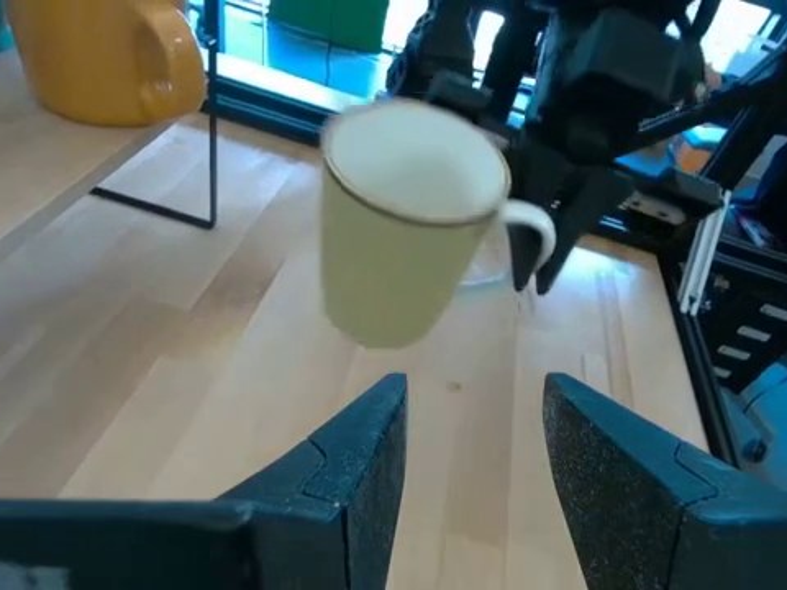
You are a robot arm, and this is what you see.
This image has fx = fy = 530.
Would lifting the amber-yellow mug located at <109, 49> straight up in the picture leave it on the right side of the image?
[a] no
[b] yes

a

If this photo were flipped horizontally, would the amber-yellow mug located at <109, 49> appear on the left or right side of the gripper?
[a] left
[b] right

b

